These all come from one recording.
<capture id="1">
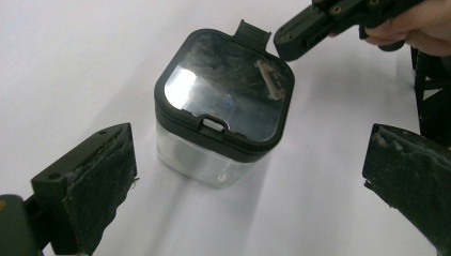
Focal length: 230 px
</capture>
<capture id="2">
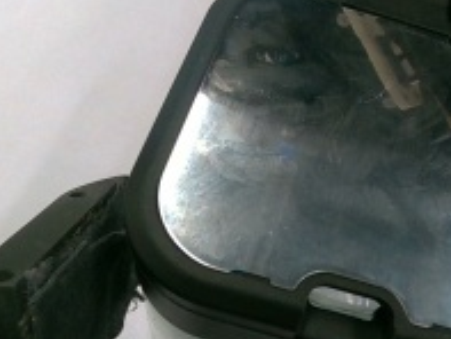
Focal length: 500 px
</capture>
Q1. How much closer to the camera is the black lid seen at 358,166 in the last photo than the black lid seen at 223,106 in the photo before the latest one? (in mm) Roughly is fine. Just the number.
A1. 42

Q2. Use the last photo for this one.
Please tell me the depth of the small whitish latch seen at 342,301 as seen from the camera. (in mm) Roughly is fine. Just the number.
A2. 74

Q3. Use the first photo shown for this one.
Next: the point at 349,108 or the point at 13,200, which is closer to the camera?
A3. point at 13,200

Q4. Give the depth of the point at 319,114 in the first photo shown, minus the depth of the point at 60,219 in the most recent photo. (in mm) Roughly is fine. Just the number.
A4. 175

